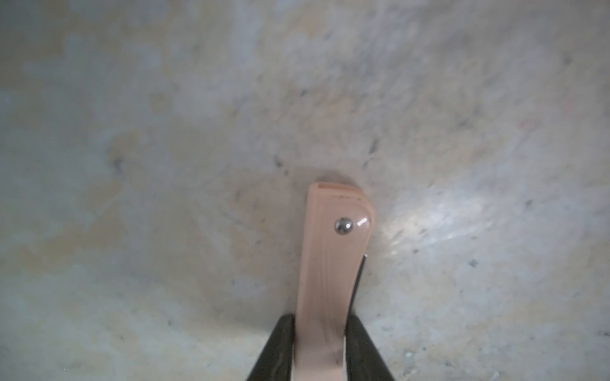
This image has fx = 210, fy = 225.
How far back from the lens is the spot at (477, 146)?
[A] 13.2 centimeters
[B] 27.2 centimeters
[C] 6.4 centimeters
C
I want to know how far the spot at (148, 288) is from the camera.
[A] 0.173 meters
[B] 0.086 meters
B
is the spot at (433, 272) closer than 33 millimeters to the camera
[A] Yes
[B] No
B
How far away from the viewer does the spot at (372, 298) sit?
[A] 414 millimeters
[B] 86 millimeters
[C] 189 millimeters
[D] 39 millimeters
B
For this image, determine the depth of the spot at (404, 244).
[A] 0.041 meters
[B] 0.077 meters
B
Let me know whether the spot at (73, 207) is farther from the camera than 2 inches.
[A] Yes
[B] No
A
